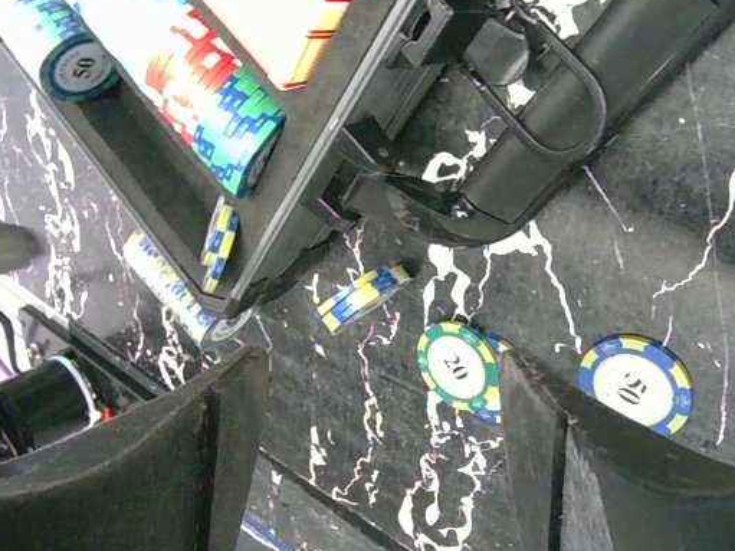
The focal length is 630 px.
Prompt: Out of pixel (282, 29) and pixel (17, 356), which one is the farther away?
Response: Pixel (17, 356)

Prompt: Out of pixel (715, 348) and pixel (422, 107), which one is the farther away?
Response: Pixel (422, 107)

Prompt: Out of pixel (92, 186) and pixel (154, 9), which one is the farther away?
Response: Pixel (92, 186)

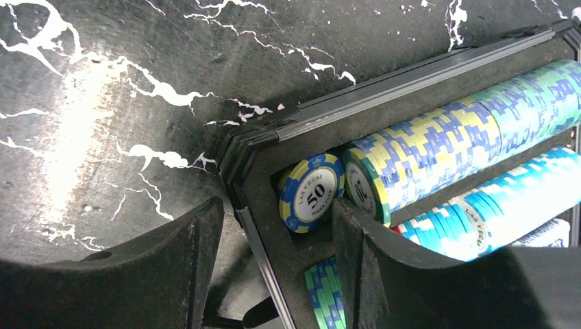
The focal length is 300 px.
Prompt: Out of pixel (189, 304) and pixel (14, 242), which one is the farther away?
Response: Pixel (14, 242)

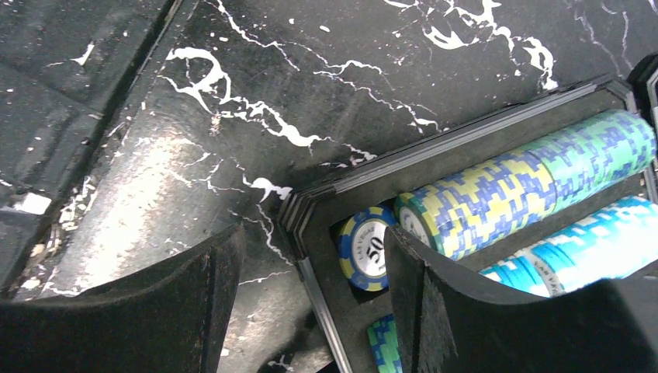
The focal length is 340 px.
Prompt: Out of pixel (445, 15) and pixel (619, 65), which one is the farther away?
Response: Pixel (619, 65)

